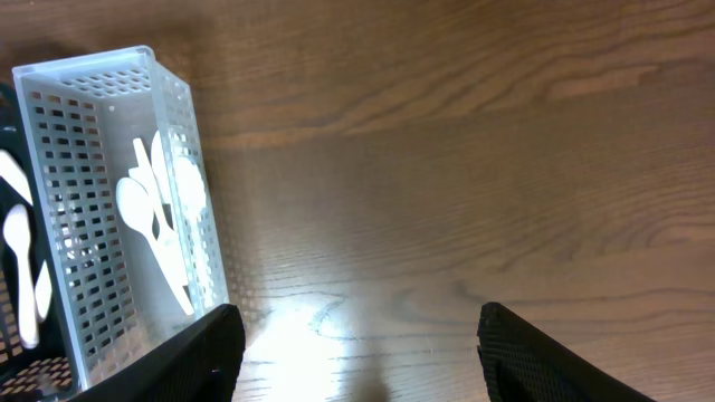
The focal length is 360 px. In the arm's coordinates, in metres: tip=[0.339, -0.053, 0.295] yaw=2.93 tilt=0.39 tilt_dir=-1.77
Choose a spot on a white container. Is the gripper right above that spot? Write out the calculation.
White container: at (101, 98)
Spot straight below the gripper: (357, 219)
Offset right in the image ≈ -0.276 m
Offset up in the image ≈ 0.128 m
Image right, in the arm's axes = (cos(yaw), sin(yaw)) = (cos(2.93), sin(2.93)) = (-0.978, 0.210)
Image up, in the arm's axes = (-sin(yaw), cos(yaw)) = (-0.210, -0.978)
Move = offset right × image right + offset up × image up = -0.276 × (-0.978, 0.210) + 0.128 × (-0.210, -0.978) = (0.243, -0.183) m
Goal = tip + move = (0.339, -0.053) + (0.243, -0.183) = (0.582, -0.236) m
Length of the move = √(0.243² + (-0.183)²) = 0.304 m
Lined up (within 0.02 m)? 0.304 ≥ 0.02, so no
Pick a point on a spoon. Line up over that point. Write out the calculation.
Spoon: at (132, 197)
Spot straight below the gripper: (357, 219)
Offset right in the image ≈ -0.245 m
Offset up in the image ≈ 0.023 m
Image right, in the arm's axes = (cos(yaw), sin(yaw)) = (cos(2.93), sin(2.93)) = (-0.978, 0.210)
Image up, in the arm's axes = (-sin(yaw), cos(yaw)) = (-0.210, -0.978)
Move = offset right × image right + offset up × image up = -0.245 × (-0.978, 0.210) + 0.023 × (-0.210, -0.978) = (0.235, -0.074) m
Goal = tip + move = (0.339, -0.053) + (0.235, -0.074) = (0.574, -0.127) m
Length of the move = √(0.235² + (-0.074)²) = 0.246 m
Lined up already (within 0.02 m)? 0.246 ≥ 0.02, so no
